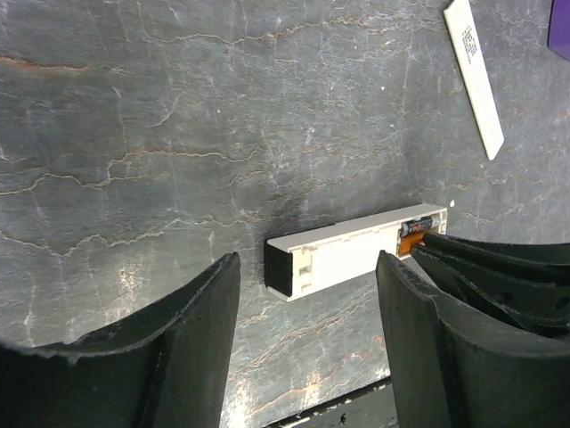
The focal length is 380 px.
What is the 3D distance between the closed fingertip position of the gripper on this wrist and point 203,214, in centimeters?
6.2

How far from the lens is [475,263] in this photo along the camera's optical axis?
0.220m

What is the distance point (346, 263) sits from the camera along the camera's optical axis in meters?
0.217

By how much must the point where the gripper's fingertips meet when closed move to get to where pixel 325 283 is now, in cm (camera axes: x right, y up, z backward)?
(1.3, -1.8, -6.1)

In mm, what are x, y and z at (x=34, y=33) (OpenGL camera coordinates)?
(-84, 60, -134)

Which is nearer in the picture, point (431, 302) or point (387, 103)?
point (431, 302)

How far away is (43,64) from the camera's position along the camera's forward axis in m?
0.137

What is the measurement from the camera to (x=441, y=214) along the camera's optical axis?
274 millimetres

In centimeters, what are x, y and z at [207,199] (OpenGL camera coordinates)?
(-3.6, 0.7, -18.4)

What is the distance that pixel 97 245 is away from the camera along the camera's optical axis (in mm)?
159

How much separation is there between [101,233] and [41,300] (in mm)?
32

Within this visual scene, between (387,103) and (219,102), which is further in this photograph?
(387,103)

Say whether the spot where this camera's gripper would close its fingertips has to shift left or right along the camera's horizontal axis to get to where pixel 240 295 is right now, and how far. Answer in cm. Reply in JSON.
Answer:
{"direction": "left", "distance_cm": 3.2}

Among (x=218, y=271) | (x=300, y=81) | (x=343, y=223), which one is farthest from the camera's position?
(x=343, y=223)

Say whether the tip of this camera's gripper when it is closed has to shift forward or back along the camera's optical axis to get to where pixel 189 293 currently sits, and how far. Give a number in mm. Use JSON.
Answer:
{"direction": "back", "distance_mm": 44}

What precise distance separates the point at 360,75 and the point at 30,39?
162 millimetres

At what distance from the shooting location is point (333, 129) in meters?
0.223

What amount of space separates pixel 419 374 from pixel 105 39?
0.153 meters

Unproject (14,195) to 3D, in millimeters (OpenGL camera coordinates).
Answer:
(-94, 6, -140)

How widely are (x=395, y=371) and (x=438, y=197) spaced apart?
8.81 inches

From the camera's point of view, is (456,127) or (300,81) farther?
(456,127)

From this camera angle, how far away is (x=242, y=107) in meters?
0.185

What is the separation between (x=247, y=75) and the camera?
0.602 ft

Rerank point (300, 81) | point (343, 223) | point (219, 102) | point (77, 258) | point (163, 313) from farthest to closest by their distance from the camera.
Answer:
1. point (343, 223)
2. point (300, 81)
3. point (219, 102)
4. point (77, 258)
5. point (163, 313)

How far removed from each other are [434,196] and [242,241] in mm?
178

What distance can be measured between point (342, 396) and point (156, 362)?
0.807ft

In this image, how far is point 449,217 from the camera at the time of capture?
0.324 m
